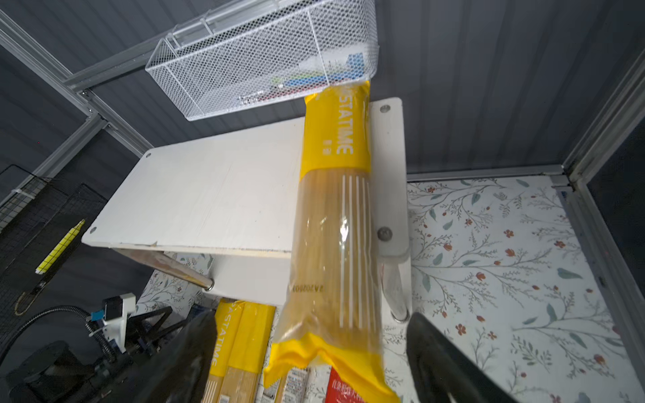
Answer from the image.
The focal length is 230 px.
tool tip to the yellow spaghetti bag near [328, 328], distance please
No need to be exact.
2 in
